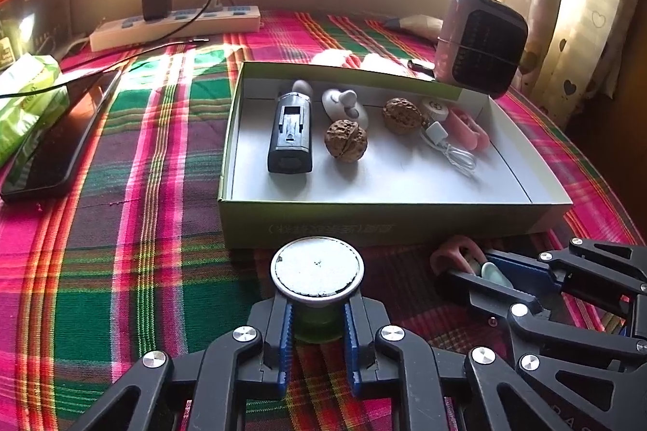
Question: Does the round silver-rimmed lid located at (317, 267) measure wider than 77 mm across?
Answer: No.

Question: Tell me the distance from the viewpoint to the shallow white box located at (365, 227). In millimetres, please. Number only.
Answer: 140

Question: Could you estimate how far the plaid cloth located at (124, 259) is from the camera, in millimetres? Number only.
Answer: 128

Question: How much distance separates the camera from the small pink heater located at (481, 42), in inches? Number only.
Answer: 10.6

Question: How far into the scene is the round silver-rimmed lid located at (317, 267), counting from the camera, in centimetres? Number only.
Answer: 10.4

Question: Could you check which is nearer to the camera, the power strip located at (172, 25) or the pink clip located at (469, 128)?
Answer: pink clip

